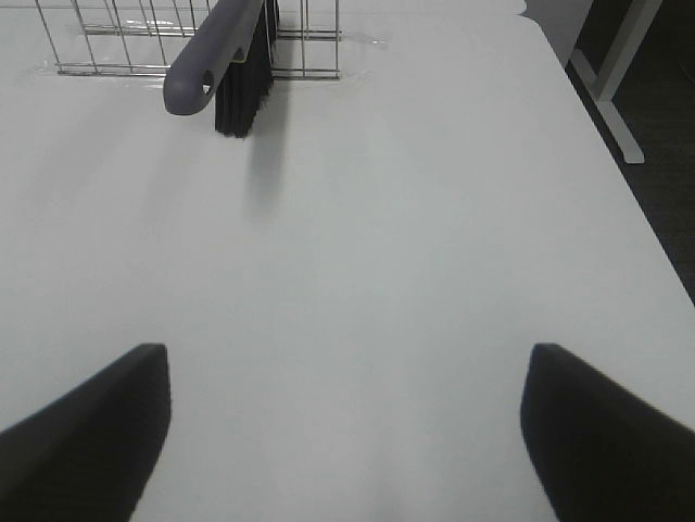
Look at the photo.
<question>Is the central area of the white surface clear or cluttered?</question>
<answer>Clear</answer>
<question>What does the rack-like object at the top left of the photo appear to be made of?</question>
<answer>Metal wire</answer>
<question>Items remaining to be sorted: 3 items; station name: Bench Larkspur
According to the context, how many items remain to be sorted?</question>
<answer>3 items</answer>
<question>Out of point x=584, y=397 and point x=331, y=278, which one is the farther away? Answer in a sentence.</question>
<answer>Given point x=584, y=397 and point x=331, y=278, the farther one from the lens is point x=331, y=278.</answer>
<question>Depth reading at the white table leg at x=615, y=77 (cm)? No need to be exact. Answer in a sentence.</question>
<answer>The white table leg at x=615, y=77 lies at roughly 151 centimeters from the camera.</answer>
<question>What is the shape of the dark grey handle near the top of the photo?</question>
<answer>The handle is long and narrow with a rounded end.</answer>
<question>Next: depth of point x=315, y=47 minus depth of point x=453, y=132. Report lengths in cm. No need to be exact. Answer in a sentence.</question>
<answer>Along the viewing axis, point x=315, y=47 lies beyond point x=453, y=132 by 9 centimeters.</answer>
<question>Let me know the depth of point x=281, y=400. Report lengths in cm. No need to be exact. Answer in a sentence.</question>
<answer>In this image, the depth of point x=281, y=400 is roughly 36 centimeters.</answer>
